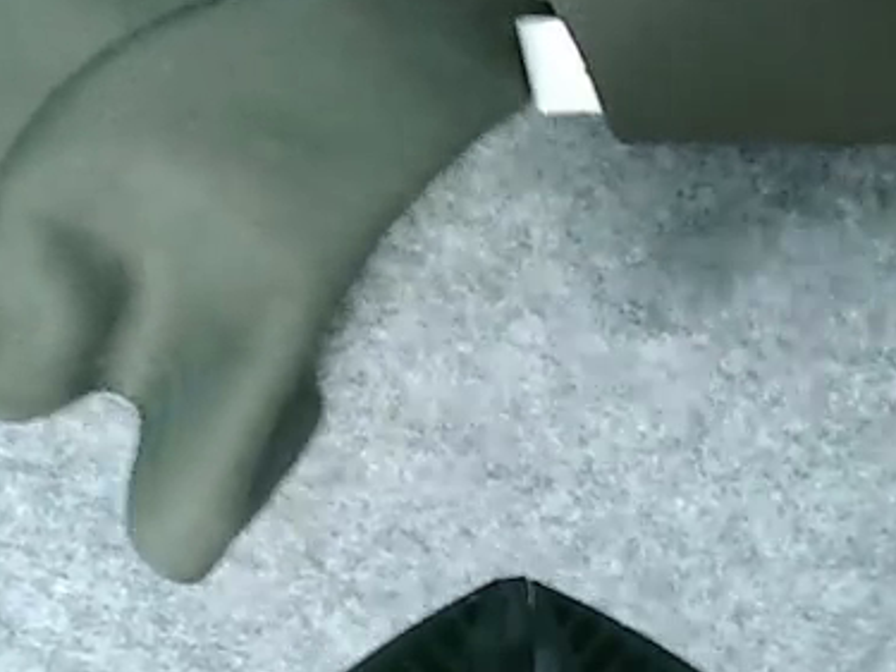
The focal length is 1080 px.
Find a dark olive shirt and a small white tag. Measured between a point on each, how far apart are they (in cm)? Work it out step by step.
Dark olive shirt: pixel (144, 209), depth ~ 13.1 cm
Small white tag: pixel (553, 65), depth ~ 13.7 cm
Offset across the image ~ 5.3 cm
Depth offset = 13.7 - 13.1 = 0.6 cm
Distance = sqrt(offset across the image**2 + depth offset**2) = sqrt(5.3**2 + 0.6**2) = 5.3 cm
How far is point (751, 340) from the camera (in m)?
0.18
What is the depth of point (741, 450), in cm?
18.4
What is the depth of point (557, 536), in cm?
18.9
